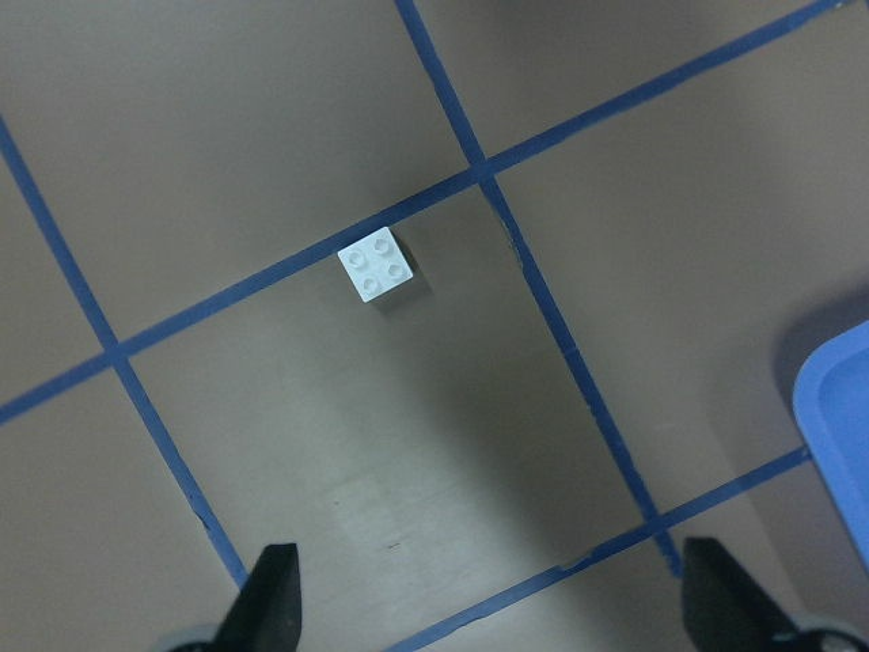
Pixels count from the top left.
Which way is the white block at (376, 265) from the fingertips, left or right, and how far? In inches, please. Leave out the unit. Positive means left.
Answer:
1.9
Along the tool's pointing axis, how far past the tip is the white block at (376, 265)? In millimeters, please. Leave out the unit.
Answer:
208
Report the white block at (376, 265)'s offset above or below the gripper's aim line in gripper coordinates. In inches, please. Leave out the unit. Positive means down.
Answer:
-2.8
